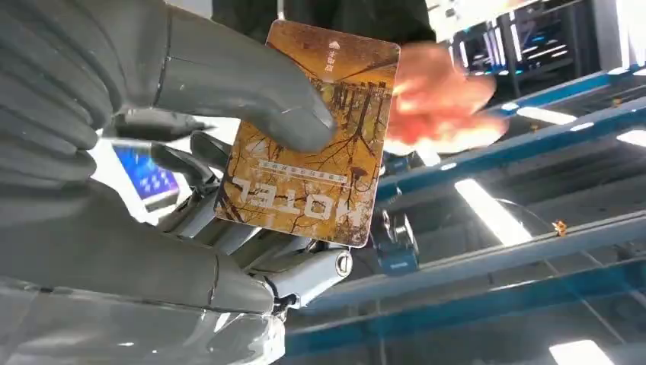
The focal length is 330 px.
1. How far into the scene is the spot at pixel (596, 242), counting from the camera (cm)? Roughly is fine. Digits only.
208
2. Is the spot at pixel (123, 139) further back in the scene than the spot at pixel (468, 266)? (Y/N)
N
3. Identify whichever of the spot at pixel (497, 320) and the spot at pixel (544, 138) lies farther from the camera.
spot at pixel (544, 138)
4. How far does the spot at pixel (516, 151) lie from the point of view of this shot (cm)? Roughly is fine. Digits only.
370
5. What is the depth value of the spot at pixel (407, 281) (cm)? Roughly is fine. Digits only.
231
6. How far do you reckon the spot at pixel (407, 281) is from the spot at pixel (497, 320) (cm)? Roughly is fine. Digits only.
60
